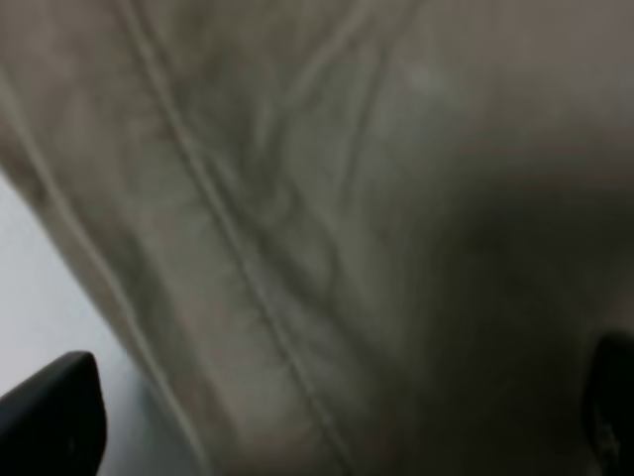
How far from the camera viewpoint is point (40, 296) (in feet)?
0.435

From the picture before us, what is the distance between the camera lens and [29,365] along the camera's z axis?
0.430ft

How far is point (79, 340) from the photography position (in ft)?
0.439

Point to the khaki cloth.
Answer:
[298, 219]
